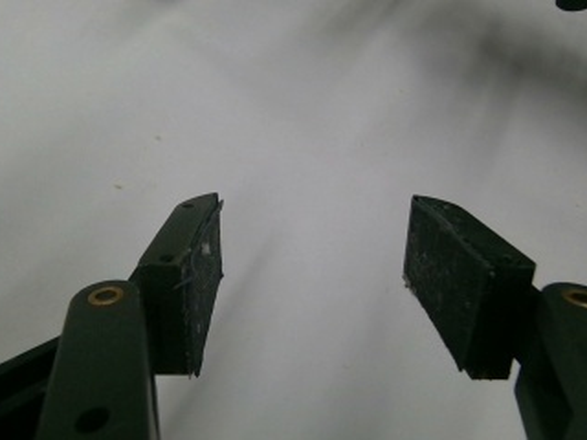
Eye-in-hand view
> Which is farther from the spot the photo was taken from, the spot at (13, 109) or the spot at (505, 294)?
spot at (13, 109)
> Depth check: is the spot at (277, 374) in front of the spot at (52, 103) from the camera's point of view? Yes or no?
yes
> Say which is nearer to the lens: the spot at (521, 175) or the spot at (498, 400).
spot at (498, 400)
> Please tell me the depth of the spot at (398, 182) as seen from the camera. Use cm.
20.9
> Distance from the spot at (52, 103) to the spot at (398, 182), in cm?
16.8
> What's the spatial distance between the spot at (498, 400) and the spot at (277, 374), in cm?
9.6
